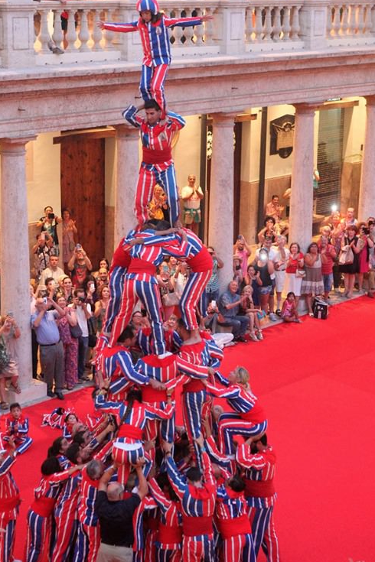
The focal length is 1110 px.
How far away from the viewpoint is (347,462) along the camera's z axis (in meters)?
14.3

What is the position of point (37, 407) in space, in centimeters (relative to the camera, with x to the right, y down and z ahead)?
(-213, 180, 1578)

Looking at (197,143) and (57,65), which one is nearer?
(57,65)

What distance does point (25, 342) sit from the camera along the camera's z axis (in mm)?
15827

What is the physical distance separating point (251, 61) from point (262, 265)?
3.54m

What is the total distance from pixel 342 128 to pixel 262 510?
17.8 m

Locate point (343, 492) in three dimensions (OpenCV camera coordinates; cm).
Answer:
(188, 255, 1342)

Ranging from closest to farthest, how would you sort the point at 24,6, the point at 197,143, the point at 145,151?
1. the point at 145,151
2. the point at 24,6
3. the point at 197,143

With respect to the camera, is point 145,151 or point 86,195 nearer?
point 145,151

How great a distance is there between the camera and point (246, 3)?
18545mm

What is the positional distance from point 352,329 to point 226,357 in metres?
2.90

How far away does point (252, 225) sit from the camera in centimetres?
2532

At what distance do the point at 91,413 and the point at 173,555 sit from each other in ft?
12.9

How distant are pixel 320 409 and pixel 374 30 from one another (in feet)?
29.8

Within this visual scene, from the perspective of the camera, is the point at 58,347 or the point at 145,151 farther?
the point at 58,347

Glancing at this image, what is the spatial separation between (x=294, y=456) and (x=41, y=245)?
262 inches

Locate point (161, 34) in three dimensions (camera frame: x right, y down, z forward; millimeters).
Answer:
(-253, -2434, 10913)

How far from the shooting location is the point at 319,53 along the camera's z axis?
784 inches

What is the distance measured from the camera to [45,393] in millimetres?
16160

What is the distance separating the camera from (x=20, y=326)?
1583 centimetres

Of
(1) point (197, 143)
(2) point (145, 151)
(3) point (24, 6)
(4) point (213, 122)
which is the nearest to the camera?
(2) point (145, 151)

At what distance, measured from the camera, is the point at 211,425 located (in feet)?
38.9

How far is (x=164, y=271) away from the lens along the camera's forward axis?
57.0 ft
